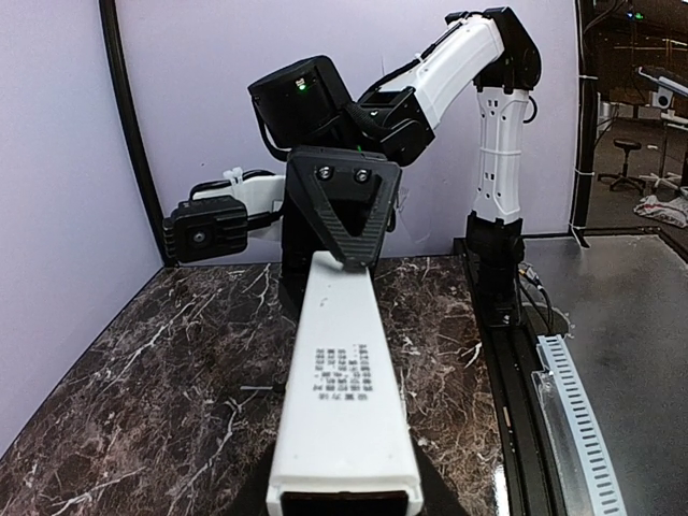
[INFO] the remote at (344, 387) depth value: 3 inches
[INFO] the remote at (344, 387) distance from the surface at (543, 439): 15 inches
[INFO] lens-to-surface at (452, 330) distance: 21 inches
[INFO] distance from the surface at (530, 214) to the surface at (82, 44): 42 inches
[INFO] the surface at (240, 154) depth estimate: 31 inches
